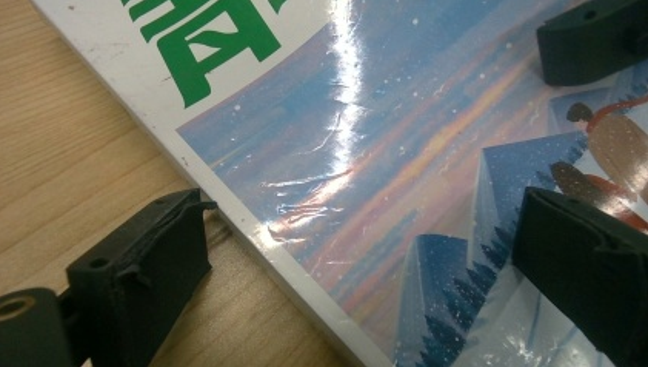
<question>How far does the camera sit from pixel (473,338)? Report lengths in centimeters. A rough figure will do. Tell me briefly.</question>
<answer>The distance from the camera to pixel (473,338) is 8 cm.</answer>
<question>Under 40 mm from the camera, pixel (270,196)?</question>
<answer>no</answer>
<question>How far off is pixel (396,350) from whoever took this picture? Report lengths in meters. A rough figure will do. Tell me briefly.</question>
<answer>The depth of pixel (396,350) is 0.08 m.</answer>
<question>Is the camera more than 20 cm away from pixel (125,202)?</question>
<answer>no</answer>
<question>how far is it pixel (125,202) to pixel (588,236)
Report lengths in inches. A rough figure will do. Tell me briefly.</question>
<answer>The distance separating pixel (125,202) and pixel (588,236) is roughly 5 in.</answer>
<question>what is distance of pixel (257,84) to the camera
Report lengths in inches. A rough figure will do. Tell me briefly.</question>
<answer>The estimated depth of pixel (257,84) from the camera is 4 in.</answer>
